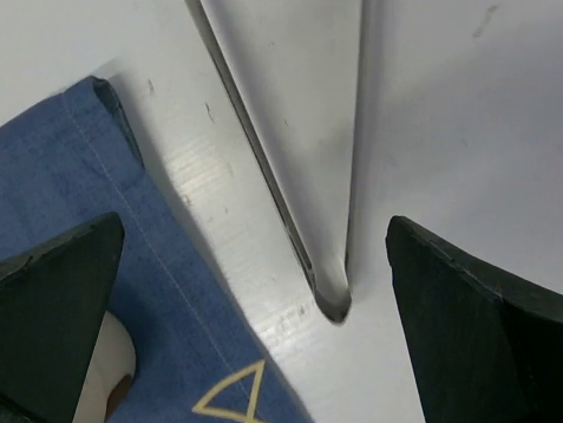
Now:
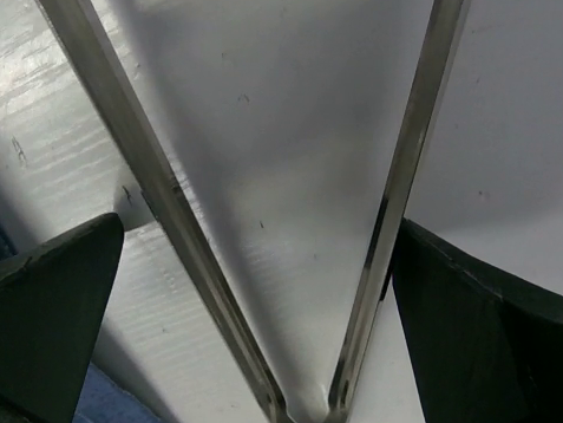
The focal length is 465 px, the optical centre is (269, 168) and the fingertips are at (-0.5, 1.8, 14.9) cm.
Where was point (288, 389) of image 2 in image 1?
[315, 261]
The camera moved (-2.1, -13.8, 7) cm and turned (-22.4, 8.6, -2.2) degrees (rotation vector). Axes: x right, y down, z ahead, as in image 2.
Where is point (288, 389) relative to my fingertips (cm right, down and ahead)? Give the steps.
Same point in image 1: (315, 261)
Lens distortion: small
Corrected for the turn = (315, 261) rotated by (22.4, -8.6, 2.2) degrees = (244, 77)
Parallax in y = 77 - 389 = -312 px
Pixels from centre = 77 - 168 = -91 px
Depth = (focal length * move down - pixels from centre * move ahead) / parallax = (465 * (-13.8) - (-91) * 7) / (-312) = (-6417 - (-637)) / (-312) = -5780 / (-312) = 18.5 cm
Right of the camera = (x - centre x) * depth / focal length = (288 - 269) * 18.5 / 465 = 0.8 cm
Down from the camera = (y - centre y) * depth / focal length = (389 - 168) * 18.5 / 465 = 8.8 cm
From the fingertips = (right, down, depth) - fingertips = (0.8, 8.8, 18.5) - (-0.5, 1.8, 14.9) = (1.3, 7.0, 3.6) cm
Between the fingers? no
